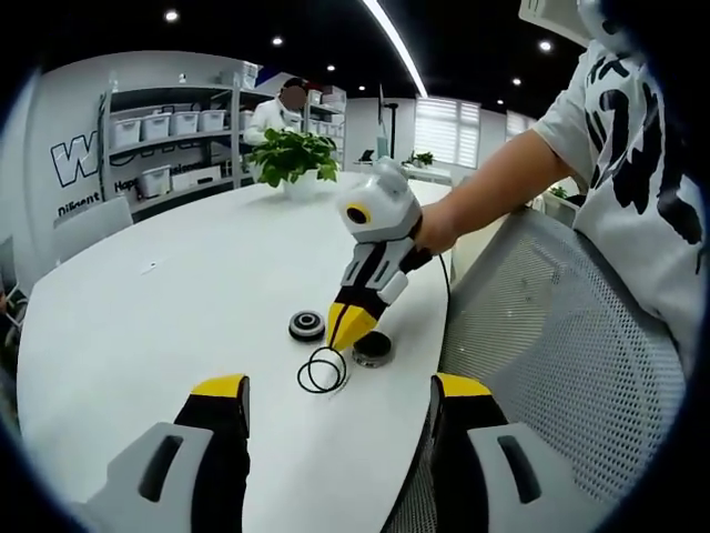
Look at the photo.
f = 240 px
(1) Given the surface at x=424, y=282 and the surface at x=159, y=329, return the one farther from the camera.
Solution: The surface at x=424, y=282.
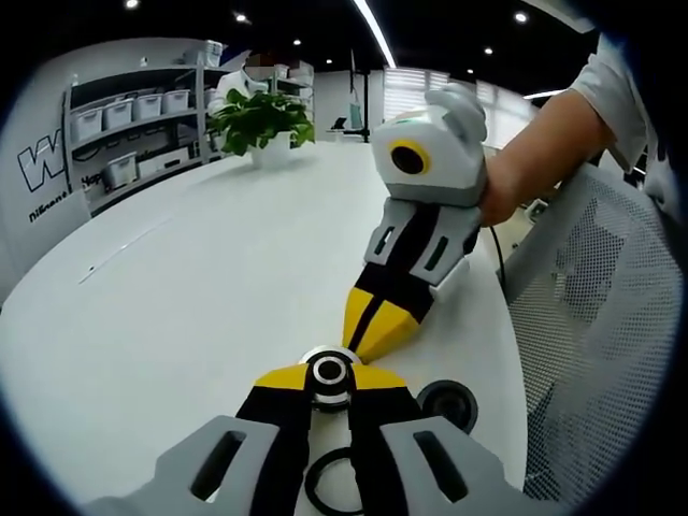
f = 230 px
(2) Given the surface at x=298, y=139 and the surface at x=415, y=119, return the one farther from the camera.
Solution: The surface at x=298, y=139.
